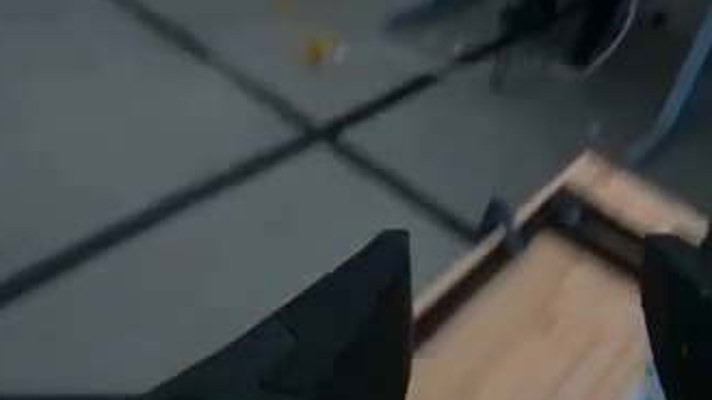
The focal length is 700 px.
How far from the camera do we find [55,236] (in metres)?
1.976

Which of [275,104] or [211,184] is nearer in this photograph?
[211,184]

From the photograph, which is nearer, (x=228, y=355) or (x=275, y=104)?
(x=228, y=355)

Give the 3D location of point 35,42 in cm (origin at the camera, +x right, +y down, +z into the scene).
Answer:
(-111.8, -56.7, 266.4)

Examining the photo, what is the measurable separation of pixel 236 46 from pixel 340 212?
3.287 ft

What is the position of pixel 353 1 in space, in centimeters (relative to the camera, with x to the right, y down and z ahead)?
(-0.6, -92.9, 326.0)

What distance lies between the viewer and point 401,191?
89.69 inches

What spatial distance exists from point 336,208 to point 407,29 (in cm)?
127.2

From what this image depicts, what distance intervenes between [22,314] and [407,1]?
221.8 centimetres

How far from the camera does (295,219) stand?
6.975ft

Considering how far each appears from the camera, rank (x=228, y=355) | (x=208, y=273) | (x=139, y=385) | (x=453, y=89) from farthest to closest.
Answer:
(x=453, y=89), (x=208, y=273), (x=139, y=385), (x=228, y=355)

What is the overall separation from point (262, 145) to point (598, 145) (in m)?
1.259

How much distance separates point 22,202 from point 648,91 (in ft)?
7.984

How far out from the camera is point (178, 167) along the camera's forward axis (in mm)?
2242

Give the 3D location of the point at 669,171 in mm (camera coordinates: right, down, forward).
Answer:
(1201, -104, 2539)

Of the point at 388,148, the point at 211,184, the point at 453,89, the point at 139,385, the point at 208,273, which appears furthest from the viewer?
the point at 453,89

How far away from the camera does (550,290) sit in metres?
0.790

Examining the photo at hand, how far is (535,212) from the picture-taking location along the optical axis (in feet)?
2.846

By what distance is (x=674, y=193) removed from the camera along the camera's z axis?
2431 millimetres

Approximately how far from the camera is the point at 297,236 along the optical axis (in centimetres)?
206.9

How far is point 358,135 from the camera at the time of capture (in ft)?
8.127

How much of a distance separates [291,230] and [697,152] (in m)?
1.686

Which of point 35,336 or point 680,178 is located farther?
point 680,178
